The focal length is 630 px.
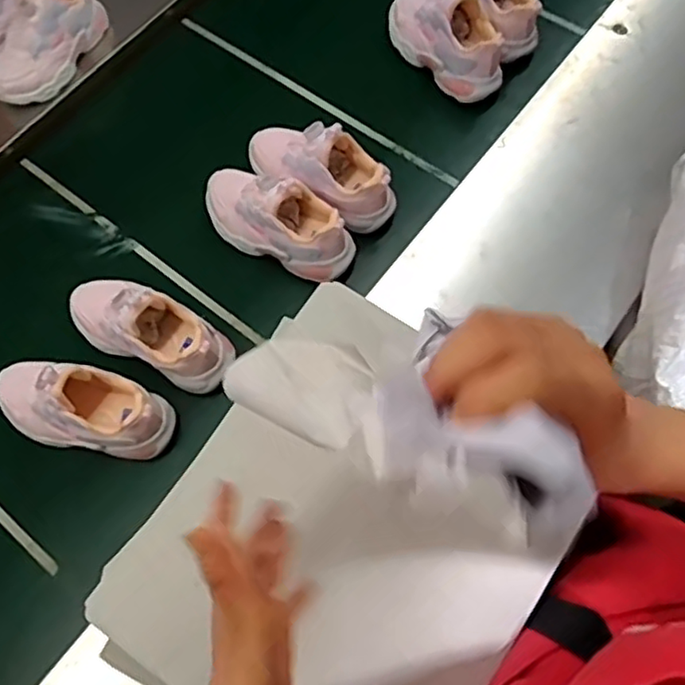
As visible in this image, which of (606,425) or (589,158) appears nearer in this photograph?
(606,425)

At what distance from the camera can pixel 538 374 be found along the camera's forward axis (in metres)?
0.23

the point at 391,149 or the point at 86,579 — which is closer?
the point at 86,579

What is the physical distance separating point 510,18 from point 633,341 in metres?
0.43

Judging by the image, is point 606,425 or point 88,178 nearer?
point 606,425

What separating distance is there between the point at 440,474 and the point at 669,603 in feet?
1.04

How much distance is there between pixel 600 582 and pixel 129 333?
476mm

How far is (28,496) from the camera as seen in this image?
660mm

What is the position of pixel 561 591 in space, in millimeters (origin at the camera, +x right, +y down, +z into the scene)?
(171, 195, 509)

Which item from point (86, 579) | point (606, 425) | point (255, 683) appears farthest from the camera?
point (86, 579)

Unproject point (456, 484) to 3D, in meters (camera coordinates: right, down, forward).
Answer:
(0.039, 0.049, 0.221)

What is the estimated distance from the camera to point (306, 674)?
47.7 centimetres

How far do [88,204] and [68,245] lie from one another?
6.7 centimetres

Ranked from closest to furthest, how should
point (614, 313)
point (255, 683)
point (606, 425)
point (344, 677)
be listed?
point (606, 425), point (255, 683), point (344, 677), point (614, 313)

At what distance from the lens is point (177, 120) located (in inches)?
34.26

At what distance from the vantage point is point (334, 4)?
0.91 metres

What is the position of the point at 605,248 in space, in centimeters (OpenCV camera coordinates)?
(30.3, -10.9, 74.6)

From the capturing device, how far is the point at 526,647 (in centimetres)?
47.7

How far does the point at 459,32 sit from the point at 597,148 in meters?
0.23

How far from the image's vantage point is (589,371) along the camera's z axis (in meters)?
0.26

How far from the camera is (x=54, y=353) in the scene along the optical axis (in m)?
0.71

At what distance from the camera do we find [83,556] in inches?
25.18

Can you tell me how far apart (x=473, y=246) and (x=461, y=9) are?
0.32m
